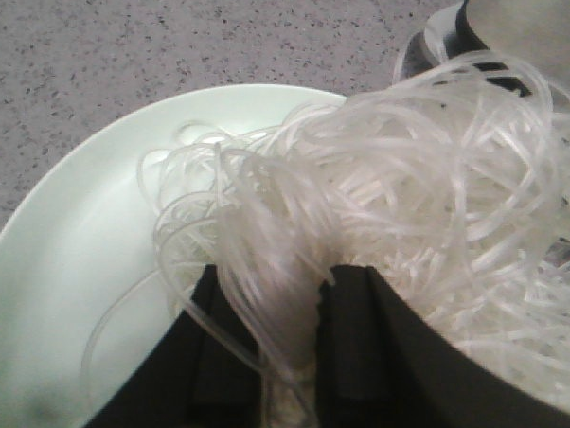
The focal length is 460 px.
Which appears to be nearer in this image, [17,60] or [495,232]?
[495,232]

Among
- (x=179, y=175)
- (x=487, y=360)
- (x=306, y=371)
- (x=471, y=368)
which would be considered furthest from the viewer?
(x=179, y=175)

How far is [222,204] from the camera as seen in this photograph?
0.412ft

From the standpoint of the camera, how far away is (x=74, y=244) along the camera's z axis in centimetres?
16.4

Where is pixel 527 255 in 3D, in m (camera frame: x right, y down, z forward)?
(0.078, 0.013, 0.149)

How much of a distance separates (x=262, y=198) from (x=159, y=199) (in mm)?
65

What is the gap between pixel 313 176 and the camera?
13.3 cm

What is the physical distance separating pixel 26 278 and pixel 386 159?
0.396 feet

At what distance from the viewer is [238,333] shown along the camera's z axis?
90 mm

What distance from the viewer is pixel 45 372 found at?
148 mm

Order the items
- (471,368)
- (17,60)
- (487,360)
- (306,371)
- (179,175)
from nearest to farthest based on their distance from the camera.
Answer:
(471,368) < (306,371) < (487,360) < (179,175) < (17,60)

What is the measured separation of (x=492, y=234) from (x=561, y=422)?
0.093 metres

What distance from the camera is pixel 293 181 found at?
0.414ft

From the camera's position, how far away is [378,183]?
143 millimetres

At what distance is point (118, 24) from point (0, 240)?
0.118m

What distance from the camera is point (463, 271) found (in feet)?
0.461

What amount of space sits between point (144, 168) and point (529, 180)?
0.136 meters

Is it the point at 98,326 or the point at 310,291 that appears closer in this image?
the point at 310,291

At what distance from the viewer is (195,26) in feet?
0.719

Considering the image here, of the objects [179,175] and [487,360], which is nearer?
[487,360]

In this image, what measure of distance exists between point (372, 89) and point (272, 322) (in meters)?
0.147

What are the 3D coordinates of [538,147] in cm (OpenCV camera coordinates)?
(8.2, -2.2, 15.1)

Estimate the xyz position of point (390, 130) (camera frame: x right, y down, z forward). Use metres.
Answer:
(0.034, -0.027, 0.150)
